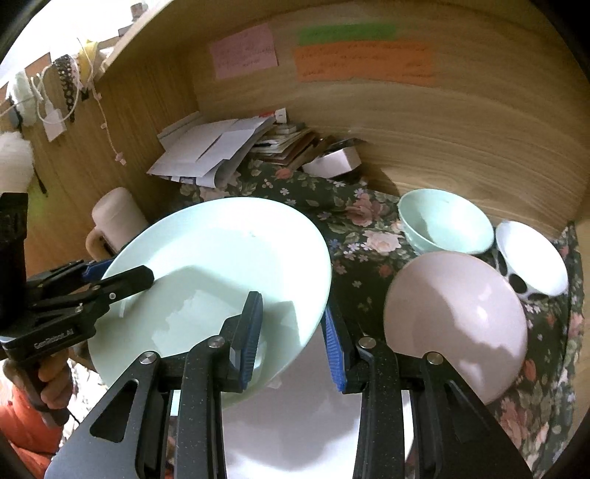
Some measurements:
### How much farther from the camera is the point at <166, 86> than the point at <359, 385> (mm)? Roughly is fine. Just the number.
270

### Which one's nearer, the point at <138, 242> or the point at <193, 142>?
point at <138, 242>

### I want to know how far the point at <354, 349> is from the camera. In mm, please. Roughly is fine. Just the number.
75

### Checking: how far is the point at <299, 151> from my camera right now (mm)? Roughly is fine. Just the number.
317

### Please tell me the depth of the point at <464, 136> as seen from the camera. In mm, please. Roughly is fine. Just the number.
221

